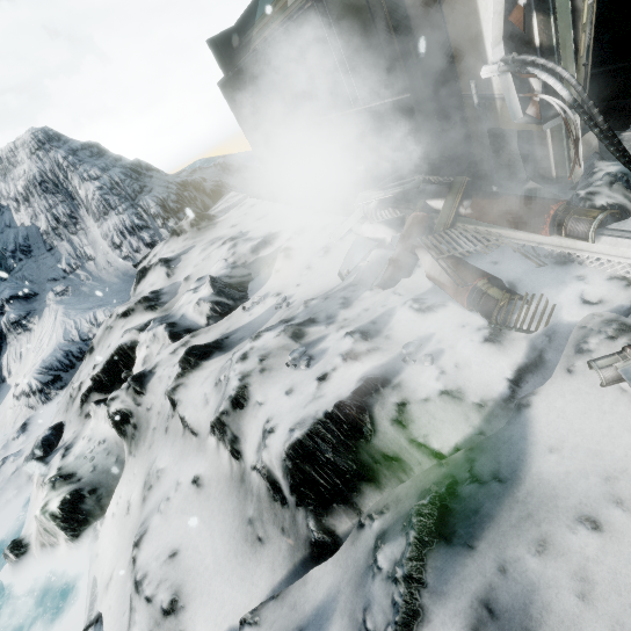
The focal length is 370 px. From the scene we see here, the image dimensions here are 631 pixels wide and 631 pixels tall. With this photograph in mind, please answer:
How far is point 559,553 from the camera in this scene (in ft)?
6.24

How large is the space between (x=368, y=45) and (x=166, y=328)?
15.7 feet

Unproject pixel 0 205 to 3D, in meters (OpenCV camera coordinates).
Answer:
(-11.40, -3.97, 13.38)

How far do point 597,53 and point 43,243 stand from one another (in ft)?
51.8

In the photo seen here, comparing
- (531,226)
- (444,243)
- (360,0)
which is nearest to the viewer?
(531,226)

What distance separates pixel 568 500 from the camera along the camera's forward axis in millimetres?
2077

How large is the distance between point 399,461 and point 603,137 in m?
2.77

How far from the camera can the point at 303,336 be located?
147 inches

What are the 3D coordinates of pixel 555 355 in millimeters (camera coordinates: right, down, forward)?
(1756, 293, 2726)

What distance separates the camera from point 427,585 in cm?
195

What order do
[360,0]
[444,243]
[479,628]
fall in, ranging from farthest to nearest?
1. [360,0]
2. [444,243]
3. [479,628]

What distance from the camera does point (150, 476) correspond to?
13.8ft

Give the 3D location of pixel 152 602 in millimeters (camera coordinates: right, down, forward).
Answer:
(-1319, 2322, 3041)

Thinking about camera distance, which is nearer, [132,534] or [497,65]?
[497,65]

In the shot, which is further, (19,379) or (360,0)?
(19,379)

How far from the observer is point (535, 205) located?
332 centimetres

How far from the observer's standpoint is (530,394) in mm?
2640

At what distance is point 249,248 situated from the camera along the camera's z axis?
730 cm

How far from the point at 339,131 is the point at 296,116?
144 centimetres

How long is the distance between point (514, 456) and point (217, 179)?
14.3 meters

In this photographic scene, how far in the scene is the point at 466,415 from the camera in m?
2.73

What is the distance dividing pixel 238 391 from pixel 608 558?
8.78ft
